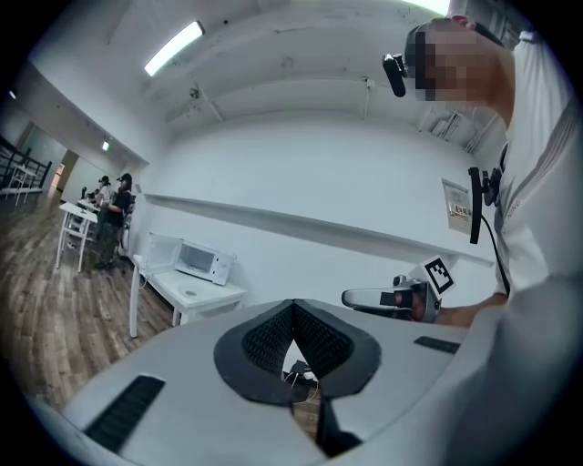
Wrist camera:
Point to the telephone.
not in this picture

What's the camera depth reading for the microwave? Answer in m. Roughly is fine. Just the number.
1.14

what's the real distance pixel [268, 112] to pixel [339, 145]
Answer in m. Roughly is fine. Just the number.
1.33

